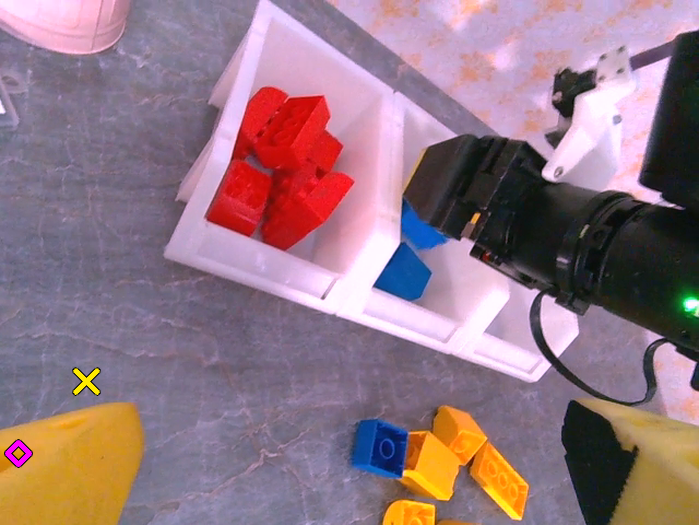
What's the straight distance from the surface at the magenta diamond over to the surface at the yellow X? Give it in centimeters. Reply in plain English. I get 17.6 cm.
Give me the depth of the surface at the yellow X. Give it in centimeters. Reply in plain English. 22.4 cm, roughly.
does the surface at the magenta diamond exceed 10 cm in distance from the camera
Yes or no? No
